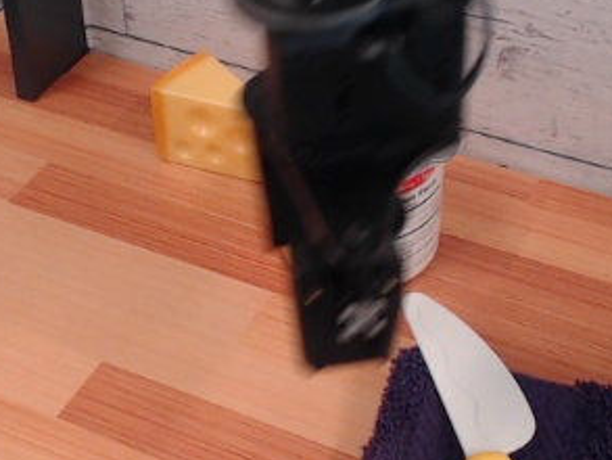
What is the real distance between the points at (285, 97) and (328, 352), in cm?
7.7
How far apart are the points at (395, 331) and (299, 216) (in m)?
0.068
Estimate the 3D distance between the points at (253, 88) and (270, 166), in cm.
2.3
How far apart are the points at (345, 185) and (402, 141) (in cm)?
2.2
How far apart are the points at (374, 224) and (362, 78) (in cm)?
3.6
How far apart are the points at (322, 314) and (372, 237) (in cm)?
3.4
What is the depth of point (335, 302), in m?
0.326
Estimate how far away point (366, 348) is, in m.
0.355
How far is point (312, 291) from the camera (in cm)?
32.1
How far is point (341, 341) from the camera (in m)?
0.351
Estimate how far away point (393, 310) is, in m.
0.332
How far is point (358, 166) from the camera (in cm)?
31.9
